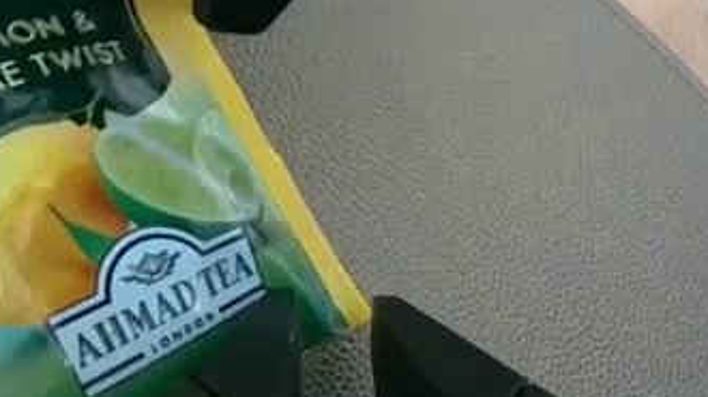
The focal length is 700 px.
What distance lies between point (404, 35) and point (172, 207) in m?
0.07

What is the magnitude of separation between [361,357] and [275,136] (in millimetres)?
42

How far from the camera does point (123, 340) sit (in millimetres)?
94

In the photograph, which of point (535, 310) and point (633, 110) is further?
point (633, 110)

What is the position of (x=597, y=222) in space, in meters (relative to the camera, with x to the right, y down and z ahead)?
(0.050, 0.005, 0.152)

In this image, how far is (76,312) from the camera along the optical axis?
0.09 m

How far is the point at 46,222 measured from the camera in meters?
0.09

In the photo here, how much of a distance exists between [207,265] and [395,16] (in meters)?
0.07

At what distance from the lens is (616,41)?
6.82 inches

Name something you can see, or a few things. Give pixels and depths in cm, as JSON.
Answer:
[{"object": "yellow-green tea sachet", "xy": [59, 217], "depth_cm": 9.4}]

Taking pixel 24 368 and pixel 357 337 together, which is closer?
pixel 24 368

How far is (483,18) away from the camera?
15.7 cm

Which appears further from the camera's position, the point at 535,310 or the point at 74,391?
the point at 535,310

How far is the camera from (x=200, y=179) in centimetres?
10.6

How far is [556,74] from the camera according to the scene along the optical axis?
16.1cm

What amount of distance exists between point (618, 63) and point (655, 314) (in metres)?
0.06

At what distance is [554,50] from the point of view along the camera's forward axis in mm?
163

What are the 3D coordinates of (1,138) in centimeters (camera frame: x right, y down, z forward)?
(-5.0, -0.8, 9.2)
